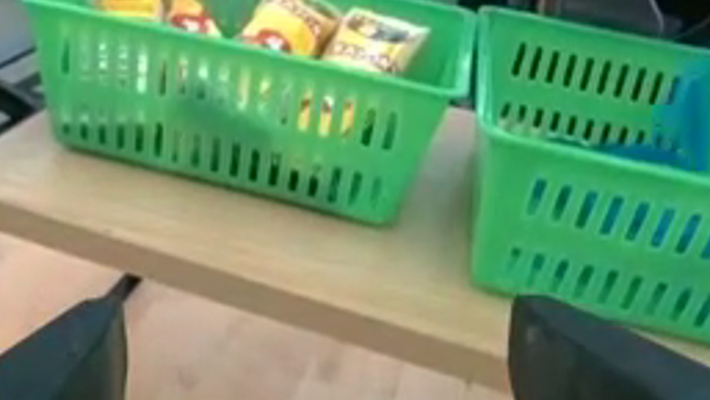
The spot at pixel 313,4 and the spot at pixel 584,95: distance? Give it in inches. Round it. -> 5
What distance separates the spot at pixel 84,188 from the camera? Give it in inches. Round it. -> 11
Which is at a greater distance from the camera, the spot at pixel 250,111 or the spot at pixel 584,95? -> spot at pixel 584,95
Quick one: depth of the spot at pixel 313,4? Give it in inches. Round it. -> 14
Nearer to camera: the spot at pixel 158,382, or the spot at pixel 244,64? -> spot at pixel 244,64
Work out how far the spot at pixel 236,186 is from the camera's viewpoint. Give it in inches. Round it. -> 12
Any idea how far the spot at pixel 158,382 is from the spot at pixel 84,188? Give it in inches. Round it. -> 7
